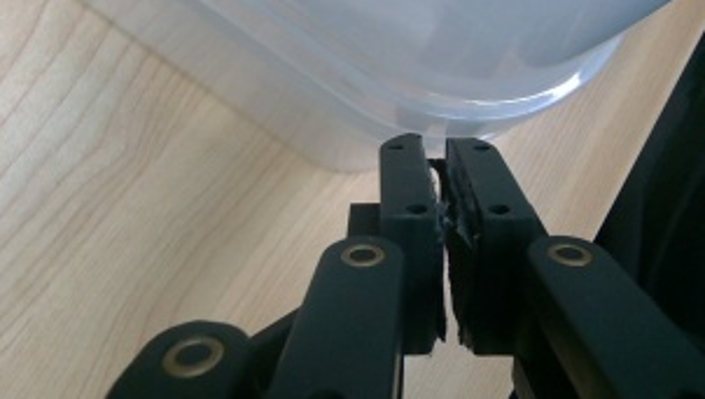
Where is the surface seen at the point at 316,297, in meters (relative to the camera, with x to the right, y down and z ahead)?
(-0.005, 0.013, 0.069)

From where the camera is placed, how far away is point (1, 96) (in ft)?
0.618

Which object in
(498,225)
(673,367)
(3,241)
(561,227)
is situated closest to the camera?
(673,367)

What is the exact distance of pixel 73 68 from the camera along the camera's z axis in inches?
7.59

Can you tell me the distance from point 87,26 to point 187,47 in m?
0.036

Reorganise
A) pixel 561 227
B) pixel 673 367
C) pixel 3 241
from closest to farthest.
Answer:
pixel 673 367 → pixel 3 241 → pixel 561 227

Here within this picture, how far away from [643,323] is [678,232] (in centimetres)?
23.1

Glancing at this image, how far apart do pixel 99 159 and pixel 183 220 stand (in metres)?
0.037

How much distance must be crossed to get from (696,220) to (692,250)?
0.052 feet

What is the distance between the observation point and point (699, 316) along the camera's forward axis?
0.234 m

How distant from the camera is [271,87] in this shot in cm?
20.4

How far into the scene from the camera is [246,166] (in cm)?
20.1

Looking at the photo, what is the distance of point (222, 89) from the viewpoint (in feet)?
0.659

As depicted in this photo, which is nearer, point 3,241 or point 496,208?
point 496,208

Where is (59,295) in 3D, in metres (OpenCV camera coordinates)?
(-0.103, 0.034, 0.189)

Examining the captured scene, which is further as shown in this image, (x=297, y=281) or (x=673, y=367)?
(x=297, y=281)

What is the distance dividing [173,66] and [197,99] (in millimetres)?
15

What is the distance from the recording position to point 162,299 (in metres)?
0.194

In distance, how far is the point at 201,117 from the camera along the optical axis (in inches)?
7.86

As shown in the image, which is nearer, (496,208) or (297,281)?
(496,208)

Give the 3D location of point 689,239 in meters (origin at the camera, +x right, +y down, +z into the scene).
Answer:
(0.172, 0.020, 0.243)

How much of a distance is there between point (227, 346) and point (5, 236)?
163 millimetres

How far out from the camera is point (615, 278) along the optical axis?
67 millimetres
